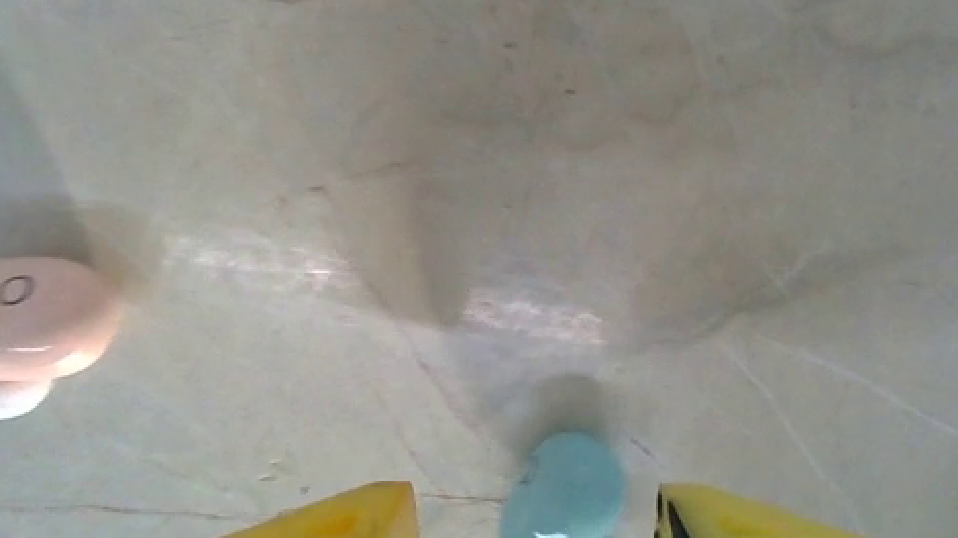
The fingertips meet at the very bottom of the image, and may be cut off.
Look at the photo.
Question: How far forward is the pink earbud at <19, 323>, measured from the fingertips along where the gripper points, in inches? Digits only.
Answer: 0.6

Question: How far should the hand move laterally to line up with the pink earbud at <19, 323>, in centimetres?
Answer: 6.4 left

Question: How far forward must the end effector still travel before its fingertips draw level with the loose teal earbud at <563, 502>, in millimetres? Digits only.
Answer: 14

